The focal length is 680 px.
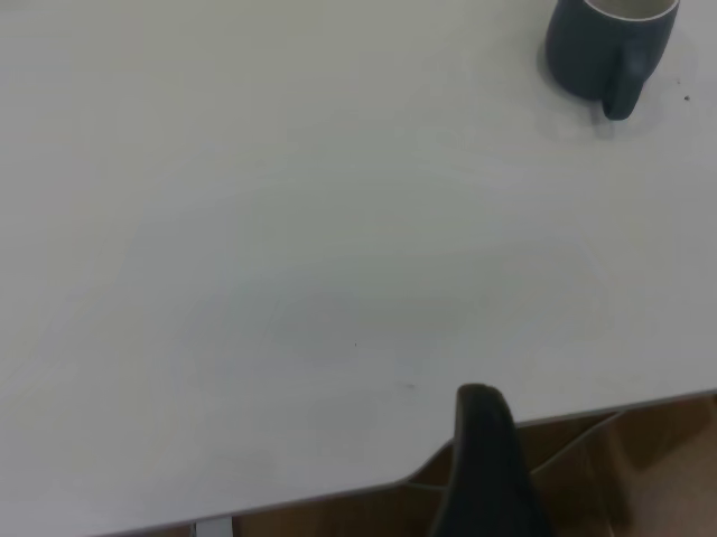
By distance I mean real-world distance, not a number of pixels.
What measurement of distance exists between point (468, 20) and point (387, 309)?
28.8 cm

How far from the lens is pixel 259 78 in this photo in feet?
1.922

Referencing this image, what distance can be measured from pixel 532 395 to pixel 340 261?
168 mm

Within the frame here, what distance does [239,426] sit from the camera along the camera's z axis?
0.461 metres

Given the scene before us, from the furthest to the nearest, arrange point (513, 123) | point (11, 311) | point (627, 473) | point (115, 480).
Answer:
point (627, 473) → point (513, 123) → point (11, 311) → point (115, 480)

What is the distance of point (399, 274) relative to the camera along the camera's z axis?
1.666 feet

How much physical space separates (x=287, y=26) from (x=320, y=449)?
37.3 cm

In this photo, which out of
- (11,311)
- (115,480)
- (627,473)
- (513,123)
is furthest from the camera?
(627,473)

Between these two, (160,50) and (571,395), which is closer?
(571,395)

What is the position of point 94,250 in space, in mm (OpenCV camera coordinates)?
(-203, -20, 516)

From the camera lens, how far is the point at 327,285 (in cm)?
50.4

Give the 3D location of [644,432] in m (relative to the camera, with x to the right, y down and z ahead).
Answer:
(0.480, 0.269, 1.195)

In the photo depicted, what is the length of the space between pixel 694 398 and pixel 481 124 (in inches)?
10.47

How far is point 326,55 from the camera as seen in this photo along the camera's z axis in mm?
597

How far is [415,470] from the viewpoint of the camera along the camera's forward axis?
17.72 inches

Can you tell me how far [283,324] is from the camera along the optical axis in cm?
49.1

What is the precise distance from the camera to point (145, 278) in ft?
1.662

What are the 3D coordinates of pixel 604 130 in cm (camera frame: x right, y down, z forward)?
(19.4, -12.0, 56.3)

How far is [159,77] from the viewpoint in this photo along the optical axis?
586mm

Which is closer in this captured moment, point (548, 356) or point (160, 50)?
point (548, 356)

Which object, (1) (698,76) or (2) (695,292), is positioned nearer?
(2) (695,292)

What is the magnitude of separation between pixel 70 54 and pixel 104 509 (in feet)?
1.263

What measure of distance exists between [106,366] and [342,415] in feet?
0.547
